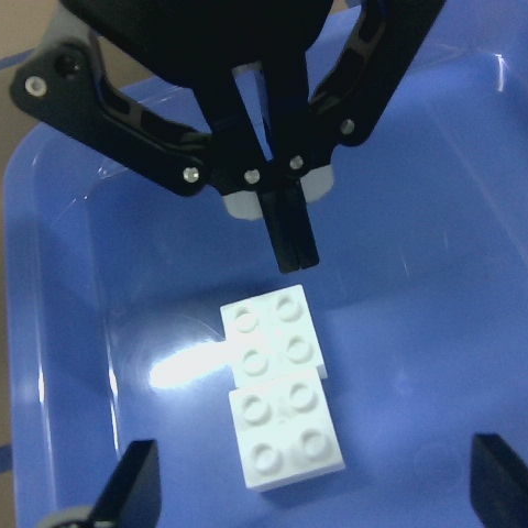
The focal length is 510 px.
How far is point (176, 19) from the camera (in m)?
0.124
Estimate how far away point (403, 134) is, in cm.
23.7
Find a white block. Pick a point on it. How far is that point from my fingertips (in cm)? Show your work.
Where the fingertips would meet: at (312, 451), depth ≈ 16.0 cm
White block: at (285, 431), depth ≈ 16.7 cm
Ahead = object depth - fingertip depth = 16.7 - 16.0 = 0.7 cm
Right of the fingertips ≈ -0.8 cm
Down from the fingertips ≈ -0.4 cm
Straight-line distance = sqrt(ahead^2 + right^2 + down^2) = sqrt(0.7^2 + (-0.8)^2 + (-0.4)^2) = 1.1 cm
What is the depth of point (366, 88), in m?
0.151
